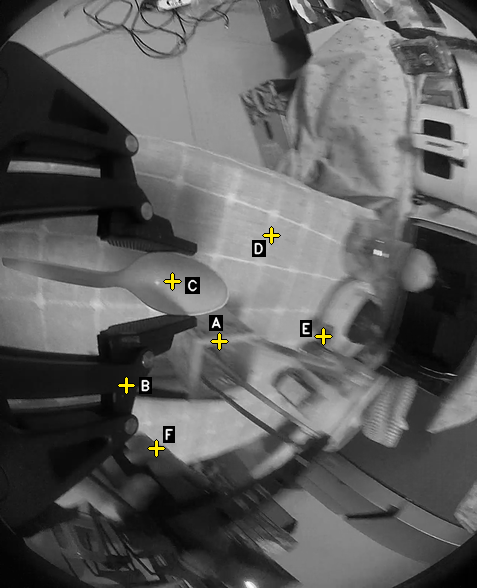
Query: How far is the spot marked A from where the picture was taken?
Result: roughly 19.1 cm
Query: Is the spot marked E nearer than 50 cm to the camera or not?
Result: yes
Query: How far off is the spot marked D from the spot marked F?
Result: roughly 28.4 cm
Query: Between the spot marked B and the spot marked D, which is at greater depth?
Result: the spot marked D
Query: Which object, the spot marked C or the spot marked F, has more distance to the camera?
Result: the spot marked F
